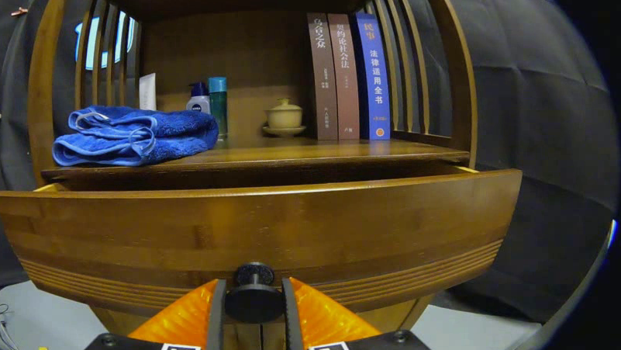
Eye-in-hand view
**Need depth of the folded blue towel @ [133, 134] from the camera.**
approx. 21.6 cm

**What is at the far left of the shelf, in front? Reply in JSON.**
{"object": "folded blue towel"}

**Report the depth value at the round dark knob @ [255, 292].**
approx. 11.7 cm

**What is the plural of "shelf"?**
The plural of "shelf" is "shelves".

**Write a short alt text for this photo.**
A gripper faces the drawer of a wooden shelf unit holding a towel, bottles, a lidded cup and books.

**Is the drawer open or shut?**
The drawer is pulled slightly open.

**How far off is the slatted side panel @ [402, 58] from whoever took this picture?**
approx. 38.1 cm

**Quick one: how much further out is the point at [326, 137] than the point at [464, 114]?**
approx. 15.3 cm

